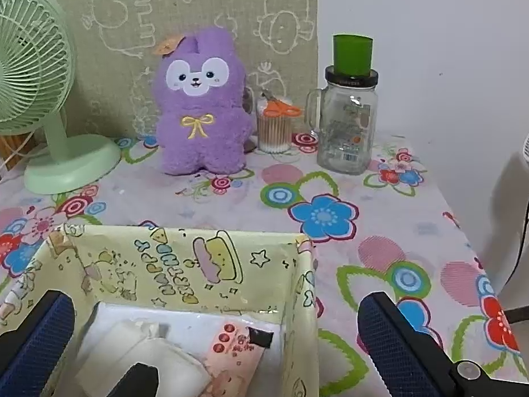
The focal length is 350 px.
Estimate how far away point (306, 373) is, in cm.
15.2
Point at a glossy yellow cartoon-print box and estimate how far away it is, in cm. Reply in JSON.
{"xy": [298, 368], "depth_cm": 16.0}
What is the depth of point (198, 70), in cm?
48.0
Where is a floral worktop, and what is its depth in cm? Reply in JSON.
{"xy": [390, 215], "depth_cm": 38.9}
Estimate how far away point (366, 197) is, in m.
0.423
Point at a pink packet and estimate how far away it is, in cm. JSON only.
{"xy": [228, 375], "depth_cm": 23.1}
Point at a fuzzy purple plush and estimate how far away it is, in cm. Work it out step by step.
Position in the image: (201, 100)
Endpoints: (157, 105), (243, 98)
Apparent size = √((243 - 157)² + (105 - 98)²) = 86 px
Real size ≈ 12.4 cm
Distance = focal length · real size / apparent size = 350 · 12.4 / 86 = 50.5 cm
